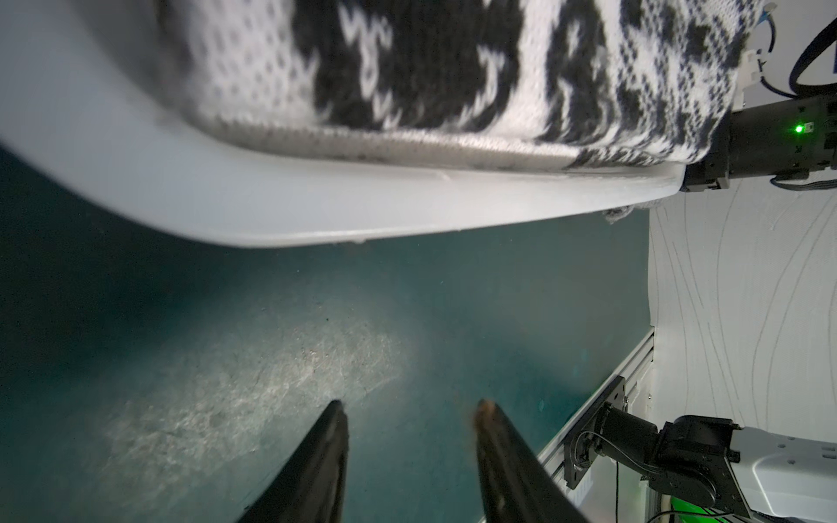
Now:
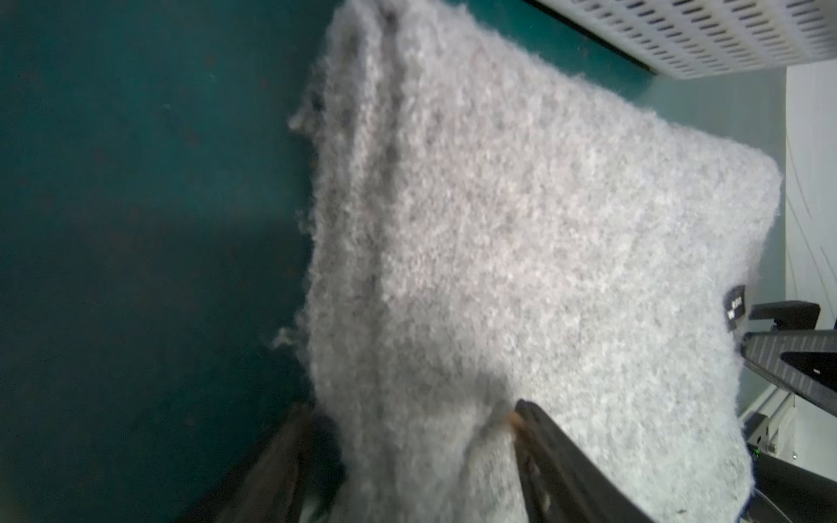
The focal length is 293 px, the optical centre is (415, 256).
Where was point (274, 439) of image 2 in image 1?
on the gripper
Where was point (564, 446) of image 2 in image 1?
on the gripper
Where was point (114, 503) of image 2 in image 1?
out of view
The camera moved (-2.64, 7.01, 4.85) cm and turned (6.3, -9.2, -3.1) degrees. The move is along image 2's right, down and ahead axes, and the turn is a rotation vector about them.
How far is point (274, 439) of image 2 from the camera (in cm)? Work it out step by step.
In image 1: it moves with the camera, so can't triangulate
Depth by eye ~ 7.7 cm
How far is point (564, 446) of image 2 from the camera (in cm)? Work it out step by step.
In image 1: it moves with the camera, so can't triangulate
Depth by eye ~ 7.3 cm
